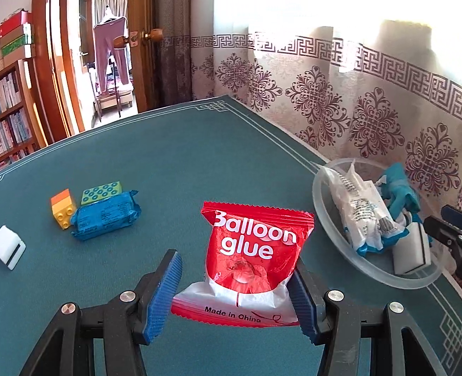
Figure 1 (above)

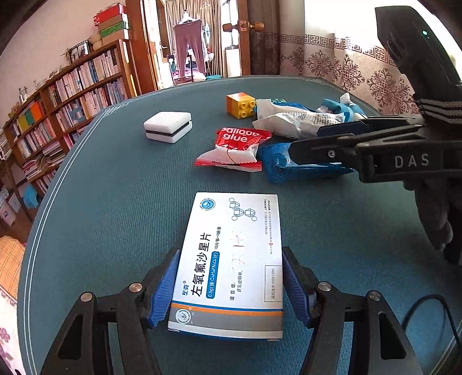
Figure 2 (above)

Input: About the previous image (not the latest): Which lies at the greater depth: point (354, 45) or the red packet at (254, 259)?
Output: Point (354, 45).
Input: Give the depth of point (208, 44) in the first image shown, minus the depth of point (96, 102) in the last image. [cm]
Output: -28.2 centimetres.
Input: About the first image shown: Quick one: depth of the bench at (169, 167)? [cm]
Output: 33.4 centimetres.
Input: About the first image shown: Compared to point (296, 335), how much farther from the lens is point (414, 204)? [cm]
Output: 4.9 centimetres.
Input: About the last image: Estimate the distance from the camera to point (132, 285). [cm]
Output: 7.1 centimetres.
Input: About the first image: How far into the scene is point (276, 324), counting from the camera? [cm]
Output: 8.7 centimetres.
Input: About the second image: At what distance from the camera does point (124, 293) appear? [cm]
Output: 6.4 centimetres.
